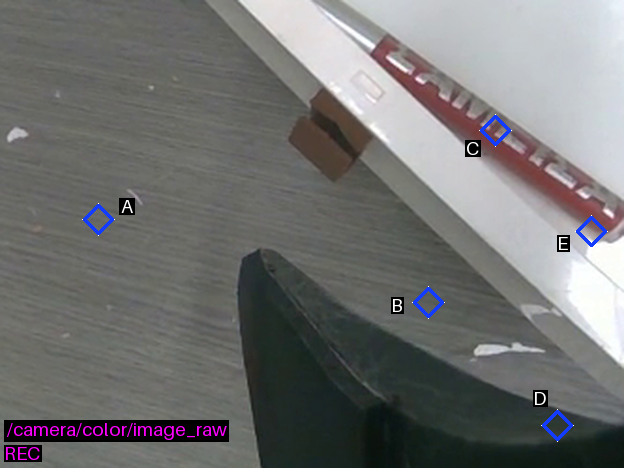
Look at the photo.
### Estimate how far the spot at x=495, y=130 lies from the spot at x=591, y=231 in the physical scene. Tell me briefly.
Close to 4.4 cm.

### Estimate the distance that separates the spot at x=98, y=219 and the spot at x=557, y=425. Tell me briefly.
Around 30.6 cm.

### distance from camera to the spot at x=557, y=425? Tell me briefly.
I'd estimate 7.8 cm.

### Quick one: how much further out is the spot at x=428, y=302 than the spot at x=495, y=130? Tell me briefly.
It's 9.4 cm farther away.

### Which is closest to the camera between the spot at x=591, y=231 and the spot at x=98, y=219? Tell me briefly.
The spot at x=591, y=231 is closer to the camera.

